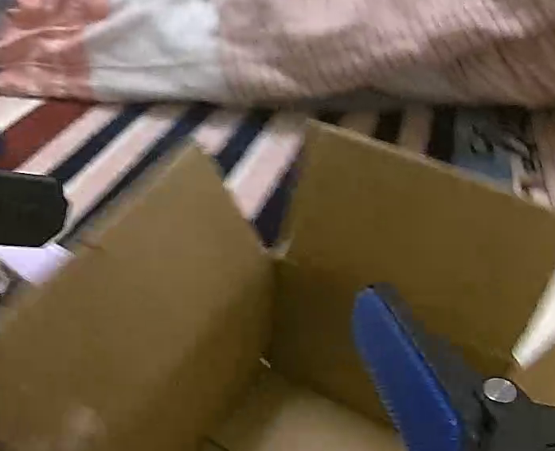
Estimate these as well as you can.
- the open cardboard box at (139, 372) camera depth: 18.8 centimeters
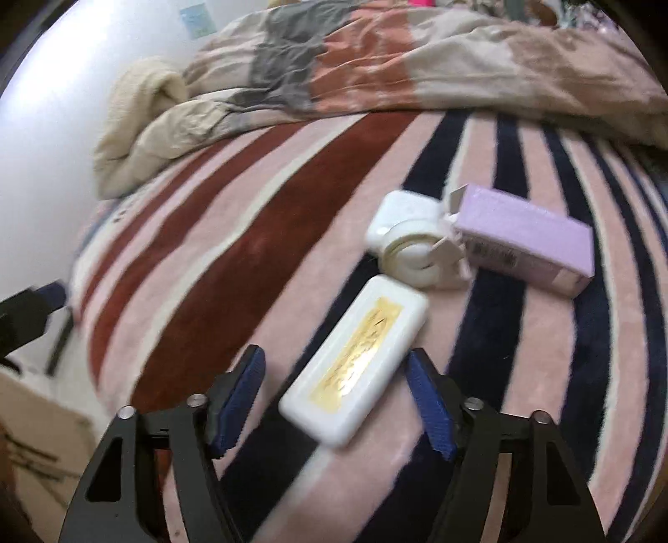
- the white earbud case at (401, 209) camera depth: 14.9 centimeters
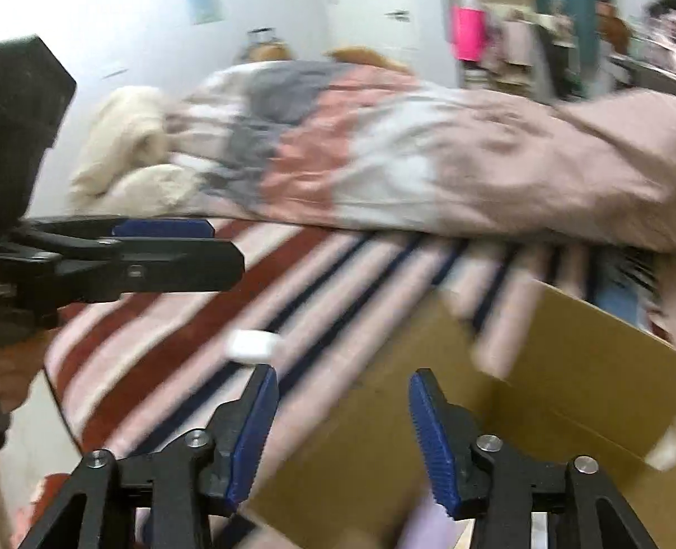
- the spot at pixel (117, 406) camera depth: 33.3 centimeters
